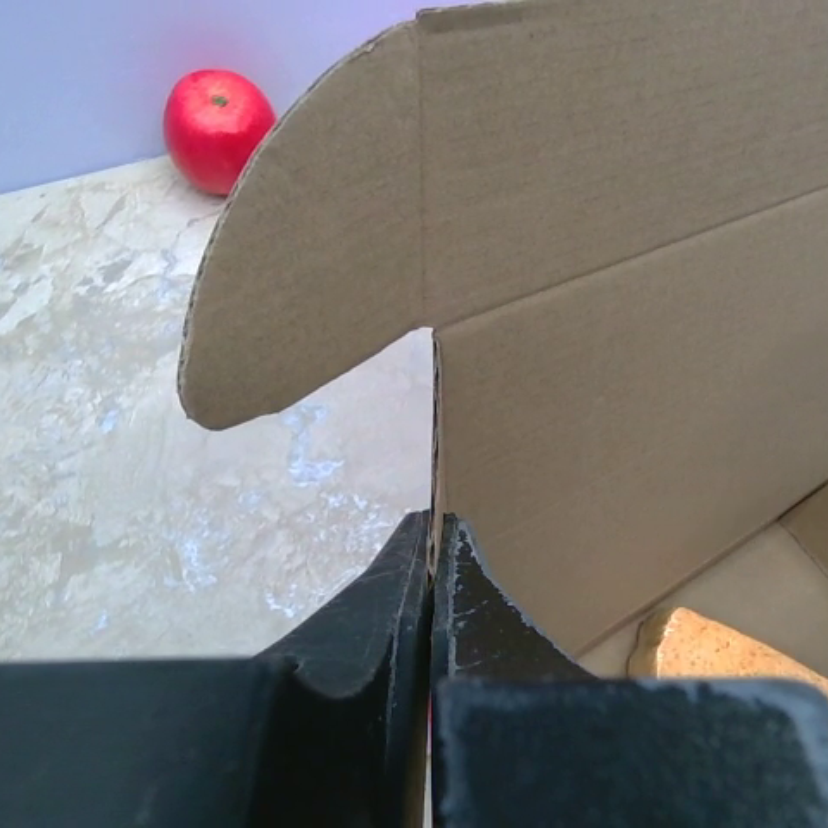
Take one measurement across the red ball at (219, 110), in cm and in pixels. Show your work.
Actual size ≈ 7.6 cm
Edge pixels: (180, 172), (242, 76)
Size in pixels = √((242 - 180)² + (172 - 76)²) = 114 px
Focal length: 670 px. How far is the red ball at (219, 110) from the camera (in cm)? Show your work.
Distance = focal length · actual size / size in pixels = 670 · 7.6 / 114 = 44.7 cm
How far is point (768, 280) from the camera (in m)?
0.201
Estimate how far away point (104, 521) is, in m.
0.370
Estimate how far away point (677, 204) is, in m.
0.157
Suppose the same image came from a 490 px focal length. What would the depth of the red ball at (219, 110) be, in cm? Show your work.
Distance = focal length · actual size / size in pixels = 490 · 7.6 / 114 = 32.7 cm
